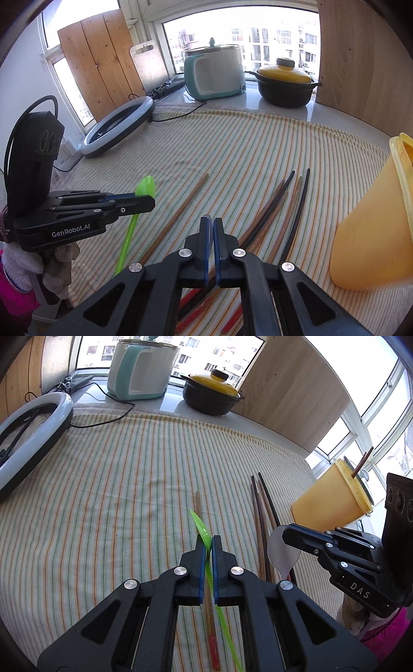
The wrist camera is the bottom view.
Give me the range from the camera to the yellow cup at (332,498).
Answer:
0.196 metres
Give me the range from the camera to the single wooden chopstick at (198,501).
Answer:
0.205 metres
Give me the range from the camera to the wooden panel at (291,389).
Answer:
0.422 metres
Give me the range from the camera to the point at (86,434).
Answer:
0.182 metres
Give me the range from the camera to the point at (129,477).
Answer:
0.180 metres
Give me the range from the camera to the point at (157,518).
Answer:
0.168 metres
